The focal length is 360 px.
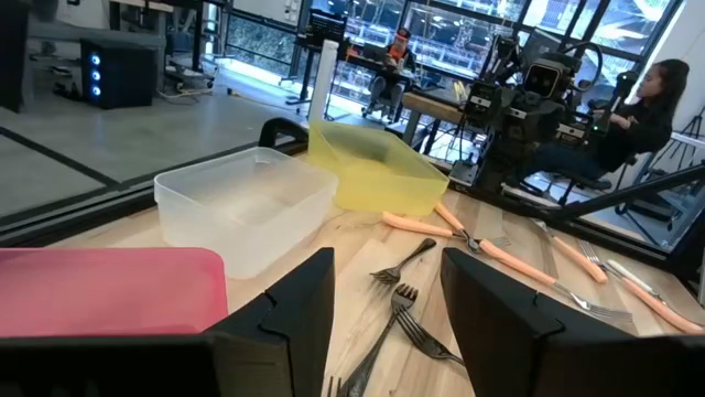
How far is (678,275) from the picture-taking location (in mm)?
643

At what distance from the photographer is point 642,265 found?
2.135 ft

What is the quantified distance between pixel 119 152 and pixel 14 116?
77.9 centimetres

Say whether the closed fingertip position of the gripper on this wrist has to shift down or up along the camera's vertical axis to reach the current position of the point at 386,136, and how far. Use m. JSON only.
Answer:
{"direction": "up", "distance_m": 0.162}

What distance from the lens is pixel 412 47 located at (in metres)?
4.320

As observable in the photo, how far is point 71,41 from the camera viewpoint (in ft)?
8.524

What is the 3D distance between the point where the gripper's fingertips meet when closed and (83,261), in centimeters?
22.5

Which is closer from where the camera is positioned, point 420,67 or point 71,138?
point 71,138

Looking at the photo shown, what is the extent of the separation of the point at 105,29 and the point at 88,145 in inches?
53.62

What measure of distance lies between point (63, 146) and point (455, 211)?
2.480 m

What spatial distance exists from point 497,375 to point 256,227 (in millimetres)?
273

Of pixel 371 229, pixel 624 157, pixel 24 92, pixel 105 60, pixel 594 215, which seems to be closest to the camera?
pixel 371 229

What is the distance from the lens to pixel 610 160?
2203mm

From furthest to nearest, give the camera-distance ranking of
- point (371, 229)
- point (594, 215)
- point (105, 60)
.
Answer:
point (105, 60) → point (594, 215) → point (371, 229)

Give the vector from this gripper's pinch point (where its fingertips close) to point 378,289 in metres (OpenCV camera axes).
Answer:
(0.014, 0.075, 0.275)

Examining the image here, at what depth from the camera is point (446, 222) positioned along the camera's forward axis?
0.589 metres

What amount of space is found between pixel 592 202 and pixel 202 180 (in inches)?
26.44

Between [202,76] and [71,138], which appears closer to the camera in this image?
[71,138]

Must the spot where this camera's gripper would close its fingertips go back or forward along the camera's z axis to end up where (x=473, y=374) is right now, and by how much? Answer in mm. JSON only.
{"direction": "back", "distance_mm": 25}

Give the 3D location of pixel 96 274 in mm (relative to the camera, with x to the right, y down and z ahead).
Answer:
(-174, 48, 236)

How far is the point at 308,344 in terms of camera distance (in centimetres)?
7.2

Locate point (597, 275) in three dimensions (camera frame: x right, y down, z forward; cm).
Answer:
(37.0, 11.2, 54.2)

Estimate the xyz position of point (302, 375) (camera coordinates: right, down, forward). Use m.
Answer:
(-0.010, 0.033, 0.068)

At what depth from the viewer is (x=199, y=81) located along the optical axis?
3.865 metres

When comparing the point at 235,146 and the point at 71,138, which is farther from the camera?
the point at 235,146

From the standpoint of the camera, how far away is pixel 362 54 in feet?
13.079

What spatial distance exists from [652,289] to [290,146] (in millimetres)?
662
